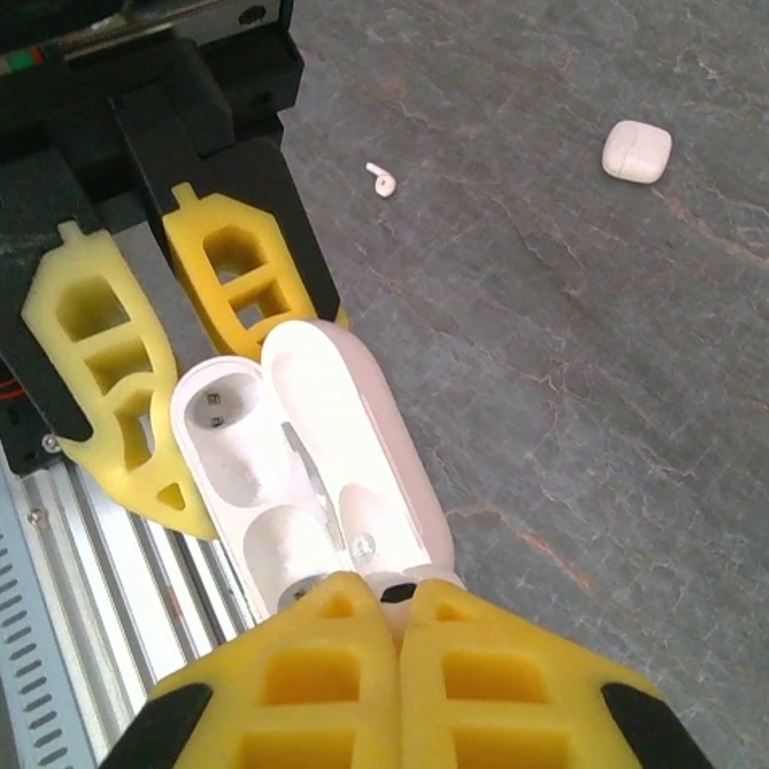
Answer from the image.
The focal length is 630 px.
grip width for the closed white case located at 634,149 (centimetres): 4.5
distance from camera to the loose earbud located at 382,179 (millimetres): 474
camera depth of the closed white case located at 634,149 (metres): 0.446
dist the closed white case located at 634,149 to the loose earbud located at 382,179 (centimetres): 18.2
